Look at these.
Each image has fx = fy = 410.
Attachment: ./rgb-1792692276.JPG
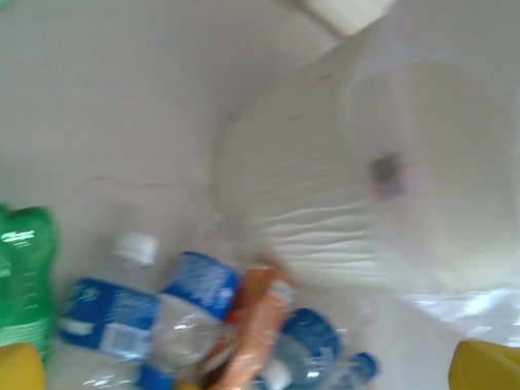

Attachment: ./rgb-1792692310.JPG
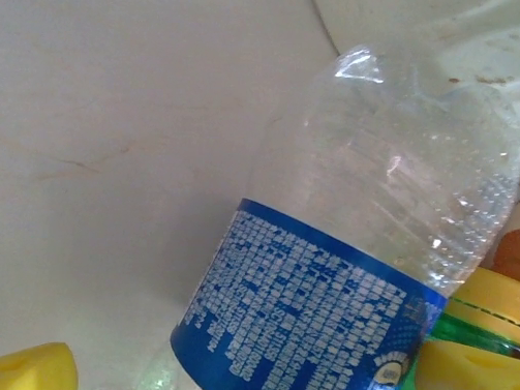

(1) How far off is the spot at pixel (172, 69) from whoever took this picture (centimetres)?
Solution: 12.1
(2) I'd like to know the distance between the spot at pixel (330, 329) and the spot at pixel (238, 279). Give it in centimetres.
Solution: 2.3
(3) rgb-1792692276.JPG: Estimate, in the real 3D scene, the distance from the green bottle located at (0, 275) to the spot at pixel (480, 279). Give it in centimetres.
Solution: 26.9
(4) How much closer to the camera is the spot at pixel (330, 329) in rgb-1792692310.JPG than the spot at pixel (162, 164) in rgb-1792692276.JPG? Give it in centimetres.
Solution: 29.8
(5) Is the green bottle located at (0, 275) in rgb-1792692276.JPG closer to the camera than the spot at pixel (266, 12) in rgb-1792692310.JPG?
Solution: No
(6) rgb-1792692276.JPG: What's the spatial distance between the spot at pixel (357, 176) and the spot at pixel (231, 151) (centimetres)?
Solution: 16.0
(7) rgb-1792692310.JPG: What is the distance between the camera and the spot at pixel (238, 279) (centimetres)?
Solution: 9.1
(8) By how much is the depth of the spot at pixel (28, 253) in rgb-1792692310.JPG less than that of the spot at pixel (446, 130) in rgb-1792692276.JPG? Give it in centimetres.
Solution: 10.2
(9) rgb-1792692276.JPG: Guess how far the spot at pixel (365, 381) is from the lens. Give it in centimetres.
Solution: 45.4
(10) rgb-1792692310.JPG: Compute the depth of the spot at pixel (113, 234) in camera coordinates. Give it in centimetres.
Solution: 11.7
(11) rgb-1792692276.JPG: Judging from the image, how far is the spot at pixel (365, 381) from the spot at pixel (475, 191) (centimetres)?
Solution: 32.3
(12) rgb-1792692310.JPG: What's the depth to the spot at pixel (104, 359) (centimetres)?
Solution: 11.7
